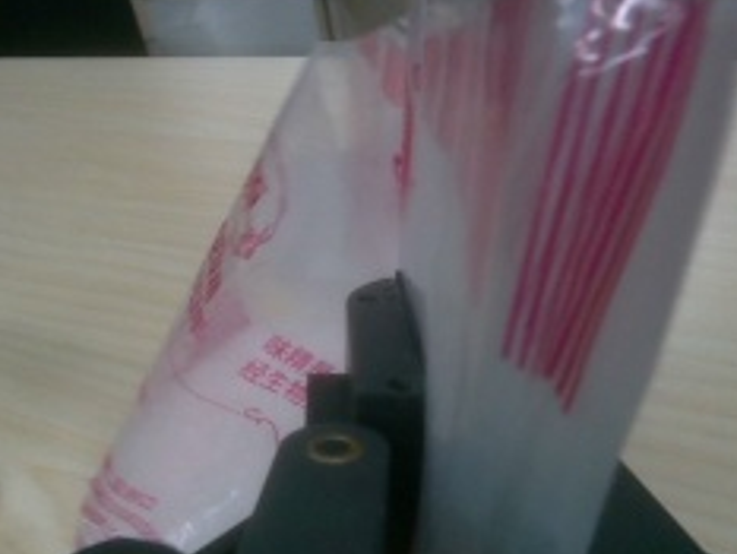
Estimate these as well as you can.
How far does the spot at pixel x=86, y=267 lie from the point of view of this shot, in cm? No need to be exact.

32

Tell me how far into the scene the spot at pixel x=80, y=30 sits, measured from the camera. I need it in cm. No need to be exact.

128

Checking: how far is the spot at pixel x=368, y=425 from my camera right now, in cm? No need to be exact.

8

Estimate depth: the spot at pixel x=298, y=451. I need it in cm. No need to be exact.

7

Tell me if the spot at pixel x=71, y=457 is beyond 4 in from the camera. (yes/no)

Yes.

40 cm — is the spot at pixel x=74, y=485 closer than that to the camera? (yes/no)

Yes.

